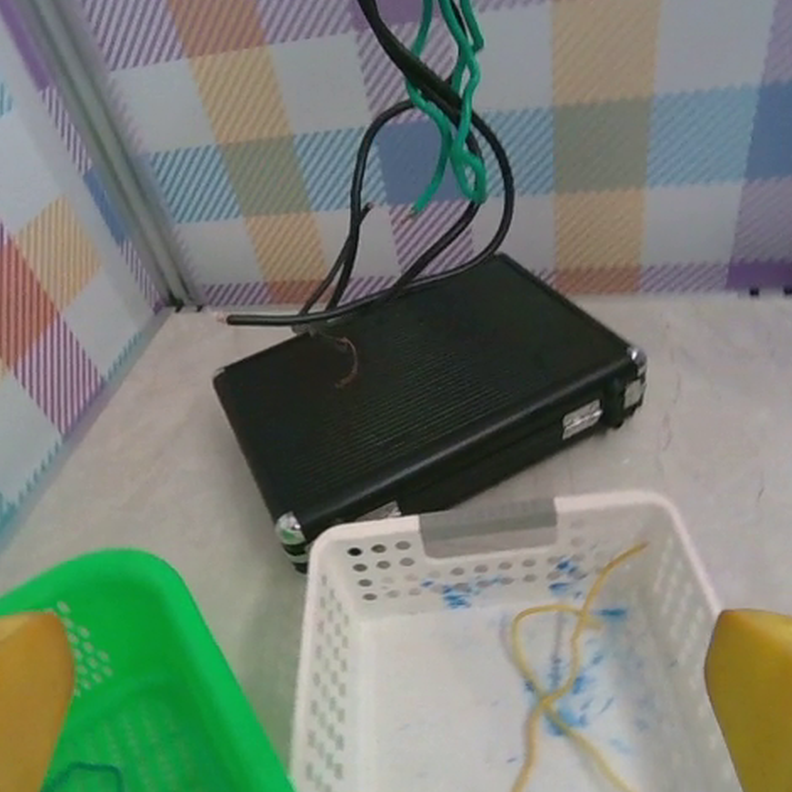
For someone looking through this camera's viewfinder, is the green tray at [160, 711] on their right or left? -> Left.
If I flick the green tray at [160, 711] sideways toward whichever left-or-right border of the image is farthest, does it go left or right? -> Right.
